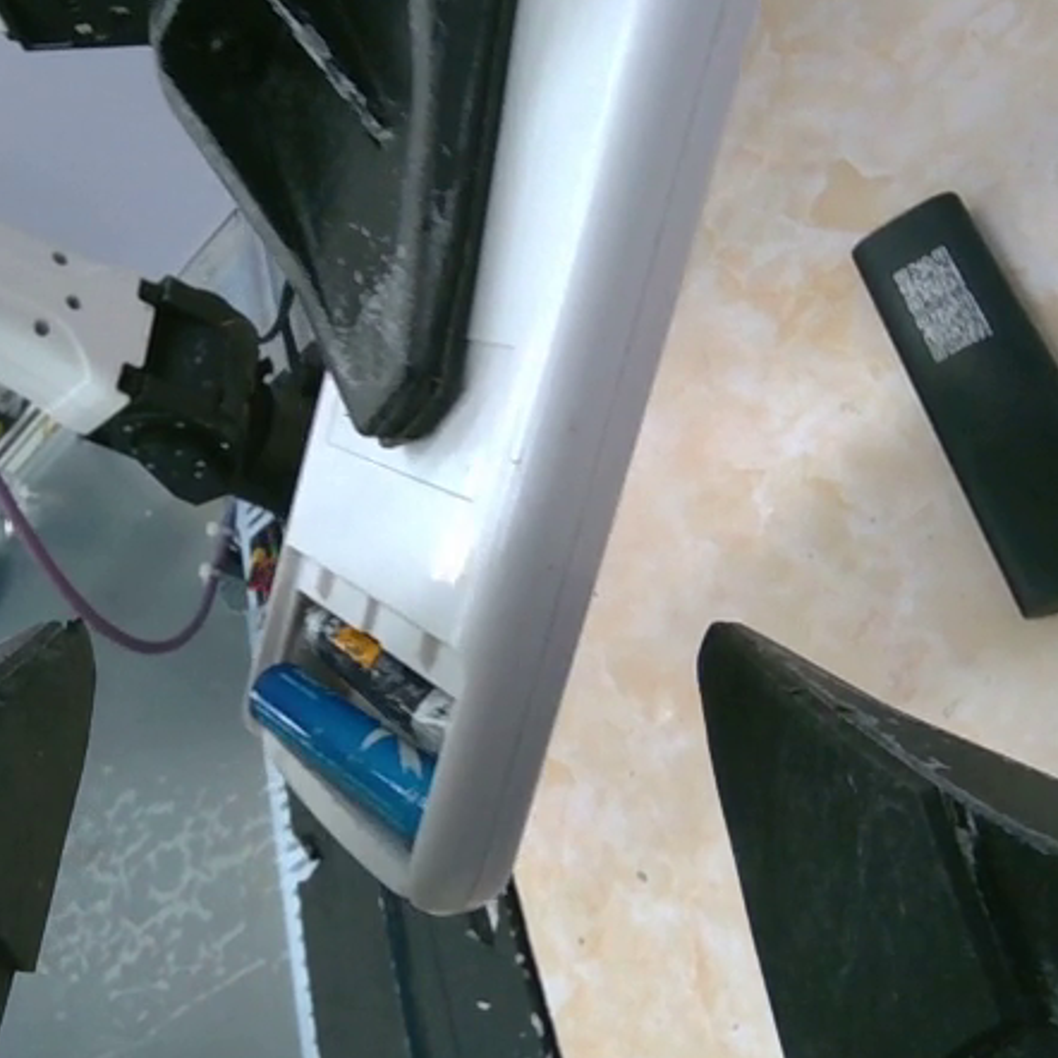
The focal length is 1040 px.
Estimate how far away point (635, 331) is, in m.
0.11
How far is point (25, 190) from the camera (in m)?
0.75
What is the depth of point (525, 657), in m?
0.12
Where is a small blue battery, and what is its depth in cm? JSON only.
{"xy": [336, 736], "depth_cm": 13.7}
